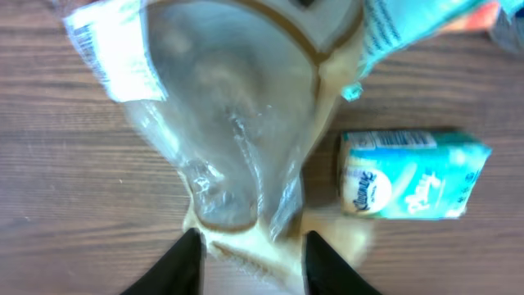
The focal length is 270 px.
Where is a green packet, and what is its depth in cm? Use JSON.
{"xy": [410, 169], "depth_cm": 14.3}
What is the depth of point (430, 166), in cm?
14.2
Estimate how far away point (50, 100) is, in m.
0.17
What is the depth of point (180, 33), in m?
0.13
